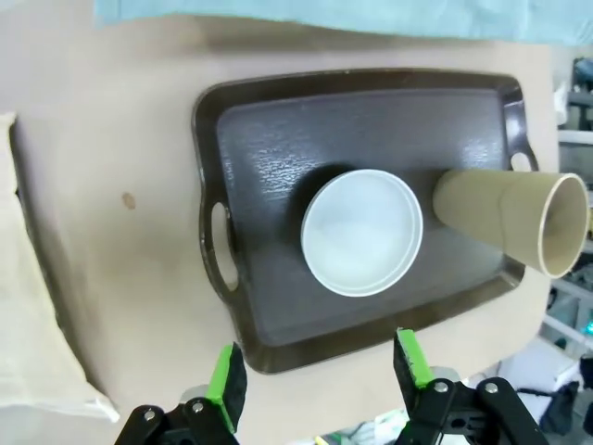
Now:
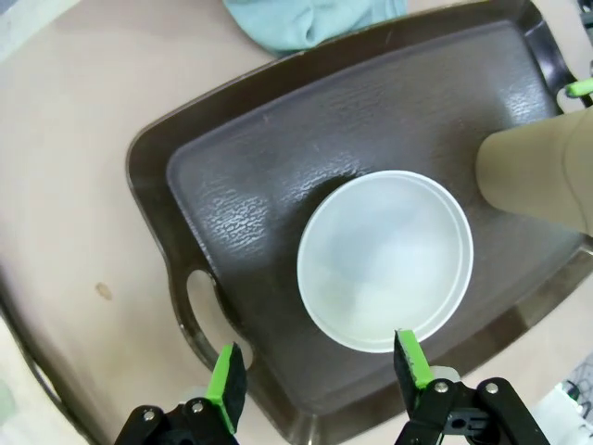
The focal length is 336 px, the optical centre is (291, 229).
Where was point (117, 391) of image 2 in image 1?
[107, 295]
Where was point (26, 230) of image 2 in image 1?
[76, 128]
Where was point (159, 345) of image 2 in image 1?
[162, 259]
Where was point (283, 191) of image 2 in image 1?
[299, 163]
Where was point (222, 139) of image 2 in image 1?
[268, 110]
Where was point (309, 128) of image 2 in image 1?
[331, 124]
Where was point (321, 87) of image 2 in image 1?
[347, 97]
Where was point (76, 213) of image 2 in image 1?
[130, 128]
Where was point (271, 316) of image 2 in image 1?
[262, 256]
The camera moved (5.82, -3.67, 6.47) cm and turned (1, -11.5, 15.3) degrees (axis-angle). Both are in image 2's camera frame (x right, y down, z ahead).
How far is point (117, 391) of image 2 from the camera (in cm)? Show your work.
Same point in image 1: (107, 295)
Lens distortion: too large to triangulate
Estimated depth ~ 23.8 cm
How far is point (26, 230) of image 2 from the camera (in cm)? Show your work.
Same point in image 1: (76, 128)
Lens distortion: too large to triangulate
Estimated depth ~ 20.2 cm
